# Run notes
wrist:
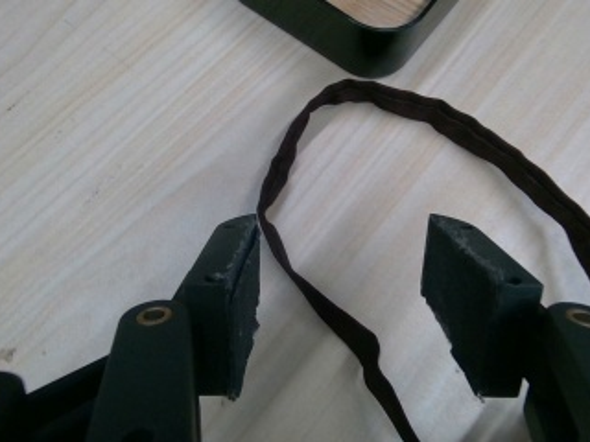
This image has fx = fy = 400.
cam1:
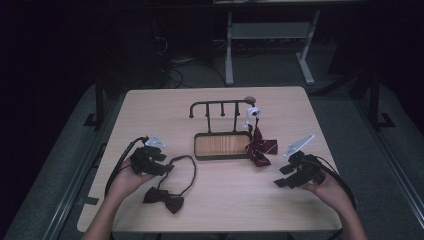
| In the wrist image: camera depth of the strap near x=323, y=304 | 14.7 centimetres |
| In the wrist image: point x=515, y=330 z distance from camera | 7.1 centimetres |
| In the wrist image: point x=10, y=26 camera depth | 18.8 centimetres |
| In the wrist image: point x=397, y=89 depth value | 16.8 centimetres |
